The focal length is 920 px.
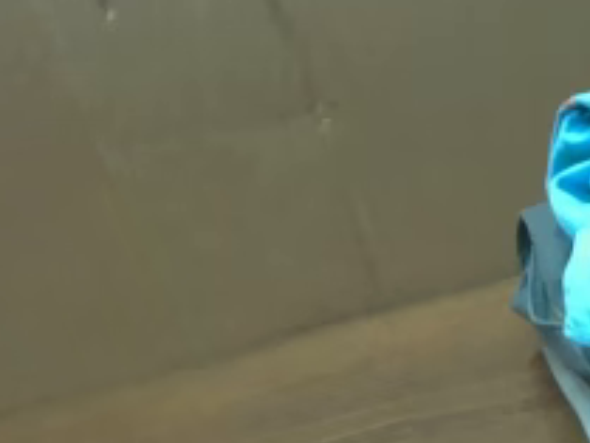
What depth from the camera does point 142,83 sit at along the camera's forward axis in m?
0.62

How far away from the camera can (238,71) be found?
1.989 feet

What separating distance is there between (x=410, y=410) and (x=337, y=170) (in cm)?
18.2

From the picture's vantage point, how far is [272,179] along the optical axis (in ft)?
2.06

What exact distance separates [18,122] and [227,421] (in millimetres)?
241

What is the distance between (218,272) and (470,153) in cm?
19.4

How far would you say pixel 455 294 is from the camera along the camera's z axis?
0.64 metres

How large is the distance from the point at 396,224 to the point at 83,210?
0.21 meters

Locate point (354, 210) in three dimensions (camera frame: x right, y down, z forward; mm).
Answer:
(42, -7, 627)

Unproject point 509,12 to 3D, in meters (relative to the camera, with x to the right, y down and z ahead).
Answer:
(0.133, -0.127, 0.569)

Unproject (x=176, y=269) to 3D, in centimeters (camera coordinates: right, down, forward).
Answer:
(-8.1, 3.5, 66.0)

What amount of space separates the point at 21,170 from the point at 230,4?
18.4cm

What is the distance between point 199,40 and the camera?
1.977 ft

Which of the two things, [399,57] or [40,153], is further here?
[40,153]

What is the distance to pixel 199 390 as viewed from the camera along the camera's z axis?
2.097ft

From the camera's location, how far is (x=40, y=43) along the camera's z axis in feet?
2.02

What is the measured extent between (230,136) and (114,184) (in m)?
0.09

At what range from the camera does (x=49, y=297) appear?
68.2 cm

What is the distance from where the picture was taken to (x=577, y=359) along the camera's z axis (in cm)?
39.2
